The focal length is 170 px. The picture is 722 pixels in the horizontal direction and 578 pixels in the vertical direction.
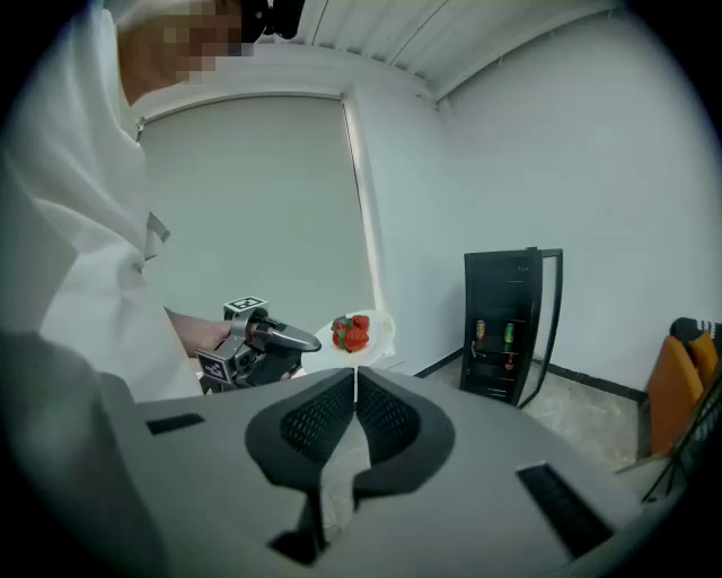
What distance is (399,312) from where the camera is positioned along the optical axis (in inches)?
47.59

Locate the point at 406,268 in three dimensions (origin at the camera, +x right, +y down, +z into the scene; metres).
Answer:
(0.325, -0.144, 1.205)

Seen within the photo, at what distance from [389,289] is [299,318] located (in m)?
0.639

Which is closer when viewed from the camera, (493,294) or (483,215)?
(493,294)

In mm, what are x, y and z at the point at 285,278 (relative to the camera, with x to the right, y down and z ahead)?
(-480, -62, 1027)

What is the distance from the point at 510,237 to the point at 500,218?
185 mm

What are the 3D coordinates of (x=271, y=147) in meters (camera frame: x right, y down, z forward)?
(-0.618, -0.963, 0.888)

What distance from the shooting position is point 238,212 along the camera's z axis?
34.10 inches

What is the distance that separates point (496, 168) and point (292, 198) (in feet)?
5.405

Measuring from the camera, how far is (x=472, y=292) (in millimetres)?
895

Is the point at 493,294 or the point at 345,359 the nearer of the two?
the point at 345,359

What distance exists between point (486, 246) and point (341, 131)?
1.583 meters

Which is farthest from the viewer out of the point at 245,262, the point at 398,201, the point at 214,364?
the point at 398,201

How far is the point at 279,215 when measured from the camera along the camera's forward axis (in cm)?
97.6

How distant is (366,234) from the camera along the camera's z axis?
1.214m

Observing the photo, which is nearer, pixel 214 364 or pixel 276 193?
pixel 214 364

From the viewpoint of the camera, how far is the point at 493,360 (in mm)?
946

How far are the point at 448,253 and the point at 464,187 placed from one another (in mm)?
698

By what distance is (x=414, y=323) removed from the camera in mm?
1272

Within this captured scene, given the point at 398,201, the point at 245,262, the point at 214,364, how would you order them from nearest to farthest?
the point at 214,364
the point at 245,262
the point at 398,201

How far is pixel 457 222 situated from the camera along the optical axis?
4.513ft

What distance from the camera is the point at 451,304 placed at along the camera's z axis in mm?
1424

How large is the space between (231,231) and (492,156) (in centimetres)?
206.9
